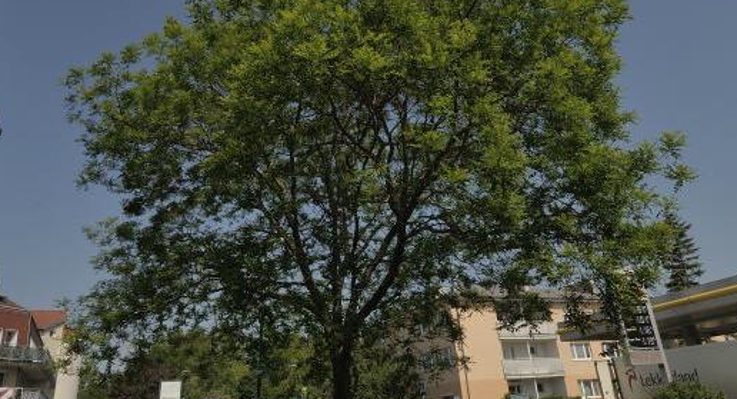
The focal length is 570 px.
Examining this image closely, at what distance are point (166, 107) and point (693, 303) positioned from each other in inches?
987

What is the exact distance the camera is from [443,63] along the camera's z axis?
8332 millimetres

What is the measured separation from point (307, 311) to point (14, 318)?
137 feet

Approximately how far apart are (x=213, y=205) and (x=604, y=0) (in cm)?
903

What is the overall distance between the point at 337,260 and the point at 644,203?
636 cm

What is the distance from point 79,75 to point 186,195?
387 cm

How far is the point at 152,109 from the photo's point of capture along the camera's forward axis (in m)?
11.7

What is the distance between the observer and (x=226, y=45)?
35.2 ft

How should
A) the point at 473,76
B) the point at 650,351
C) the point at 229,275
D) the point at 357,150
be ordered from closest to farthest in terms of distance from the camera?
the point at 473,76 → the point at 229,275 → the point at 357,150 → the point at 650,351

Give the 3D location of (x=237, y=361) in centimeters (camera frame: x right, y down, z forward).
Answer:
(-354, 438, 1563)

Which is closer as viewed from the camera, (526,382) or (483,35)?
(483,35)

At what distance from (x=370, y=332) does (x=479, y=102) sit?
7.05 m

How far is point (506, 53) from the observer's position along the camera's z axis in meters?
9.88

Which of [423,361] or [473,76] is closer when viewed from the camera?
[473,76]

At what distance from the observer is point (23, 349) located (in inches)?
1657

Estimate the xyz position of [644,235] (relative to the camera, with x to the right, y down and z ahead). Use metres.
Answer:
(4.17, 0.53, 8.62)

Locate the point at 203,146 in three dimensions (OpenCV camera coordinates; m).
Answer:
(-3.54, -1.15, 12.33)

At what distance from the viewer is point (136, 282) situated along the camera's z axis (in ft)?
39.2

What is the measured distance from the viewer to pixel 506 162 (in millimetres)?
7837

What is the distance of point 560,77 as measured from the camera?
881 cm

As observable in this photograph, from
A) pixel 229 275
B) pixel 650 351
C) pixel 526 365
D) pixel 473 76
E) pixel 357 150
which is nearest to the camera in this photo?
pixel 473 76

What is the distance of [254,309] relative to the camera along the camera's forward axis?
1299 cm
